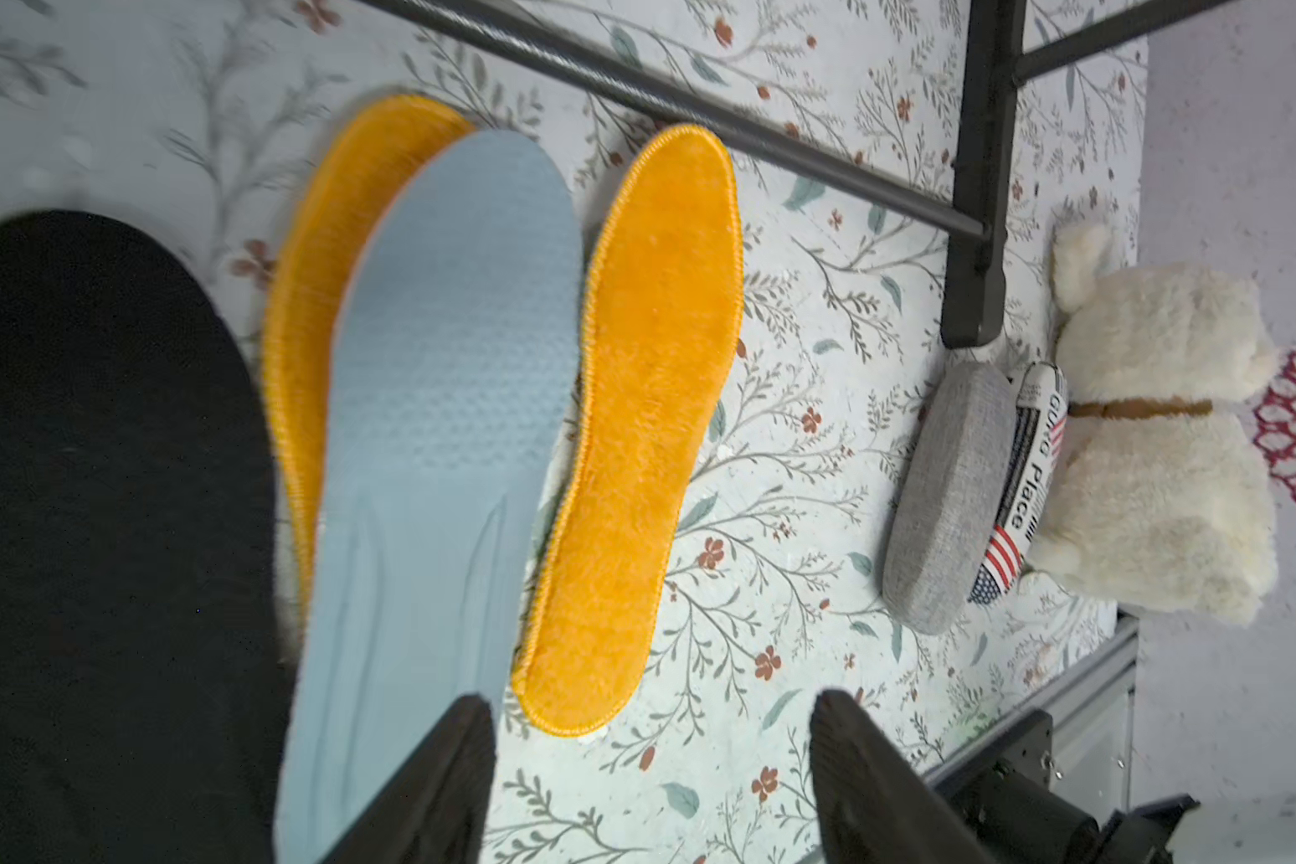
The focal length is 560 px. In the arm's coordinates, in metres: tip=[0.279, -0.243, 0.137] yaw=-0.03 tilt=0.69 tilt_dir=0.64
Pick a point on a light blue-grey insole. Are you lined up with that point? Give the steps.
Light blue-grey insole: at (457, 319)
Where the gripper would land if lowered straight down: (476, 534)
Gap right in the image ≈ -0.005 m
Gap up in the image ≈ 0.072 m
Image right, in the arm's axes = (cos(yaw), sin(yaw)) = (cos(-0.03), sin(-0.03)) = (1.000, -0.030)
Image up, in the arm's axes = (-sin(yaw), cos(yaw)) = (0.030, 1.000)
Move = gap right × image right + gap up × image up = -0.005 × (1.000, -0.030) + 0.072 × (0.030, 1.000) = (-0.003, 0.072) m
Goal = tip + move = (0.279, -0.243) + (-0.003, 0.072) = (0.276, -0.171) m
Distance to move = √((-0.003)² + 0.072²) = 0.072 m
Lined up (within 0.02 m)? 0.072 ≥ 0.02, so no
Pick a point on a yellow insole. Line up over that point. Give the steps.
Yellow insole: at (664, 291)
Where the gripper would land if lowered straight down: (476, 534)
Gap right in the image ≈ 0.077 m
Gap up in the image ≈ 0.085 m
Image right, in the arm's axes = (cos(yaw), sin(yaw)) = (cos(-0.03), sin(-0.03)) = (1.000, -0.030)
Image up, in the arm's axes = (-sin(yaw), cos(yaw)) = (0.030, 1.000)
Move = gap right × image right + gap up × image up = 0.077 × (1.000, -0.030) + 0.085 × (0.030, 1.000) = (0.080, 0.083) m
Goal = tip + move = (0.279, -0.243) + (0.080, 0.083) = (0.359, -0.160) m
Distance to move = √(0.080² + 0.083²) = 0.115 m
Already lined up (within 0.02 m)? 0.115 ≥ 0.02, so no
